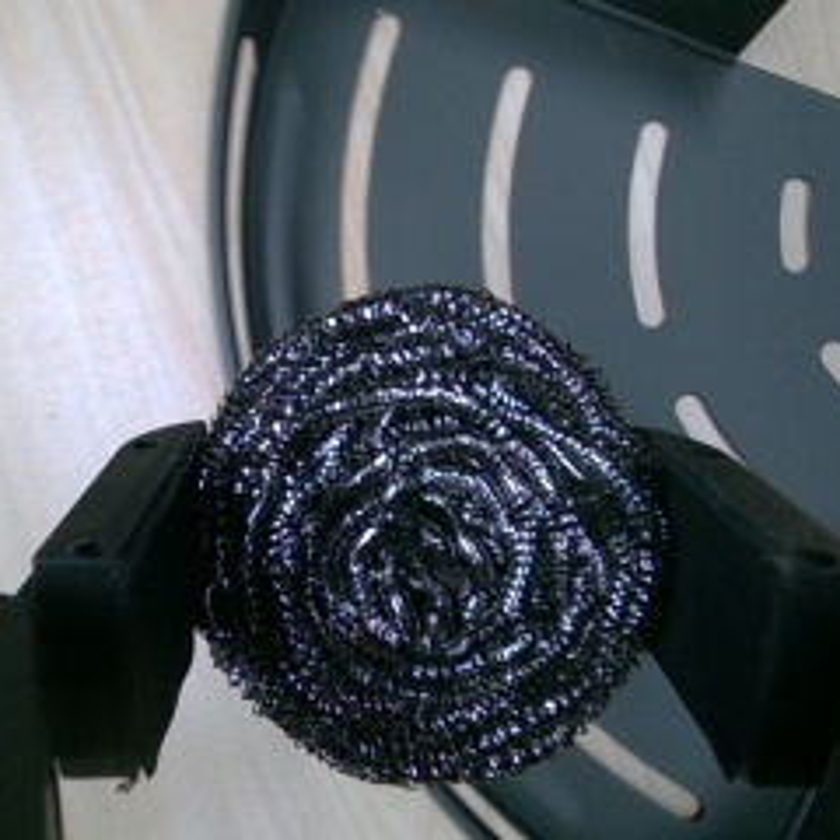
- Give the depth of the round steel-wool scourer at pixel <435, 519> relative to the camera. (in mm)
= 72
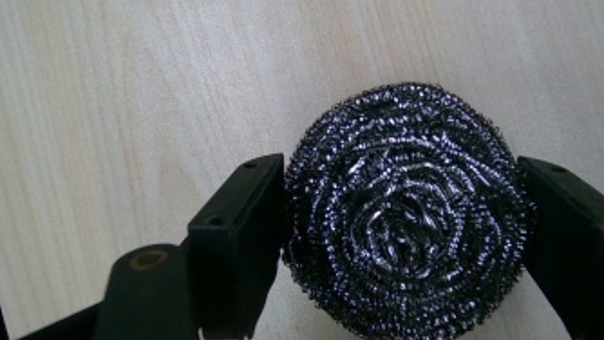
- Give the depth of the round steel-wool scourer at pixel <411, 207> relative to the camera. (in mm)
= 76
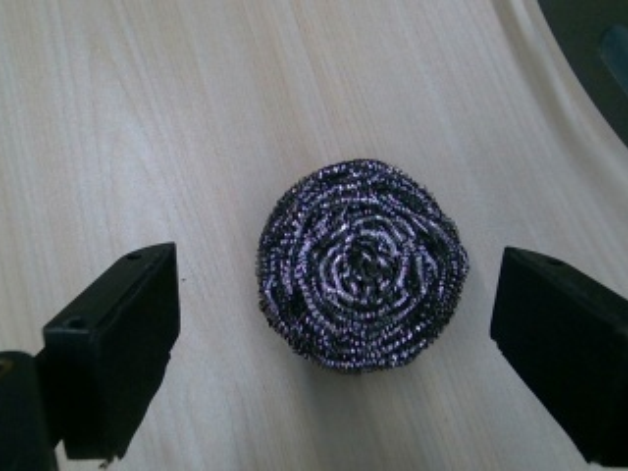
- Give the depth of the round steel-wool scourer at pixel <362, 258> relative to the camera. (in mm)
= 111
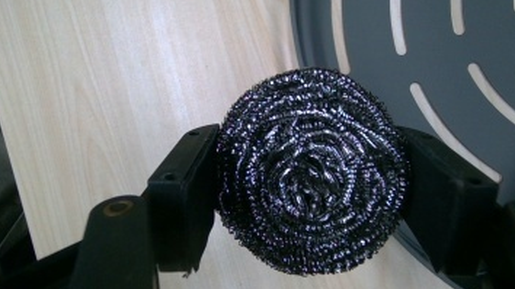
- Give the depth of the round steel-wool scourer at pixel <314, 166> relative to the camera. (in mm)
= 77
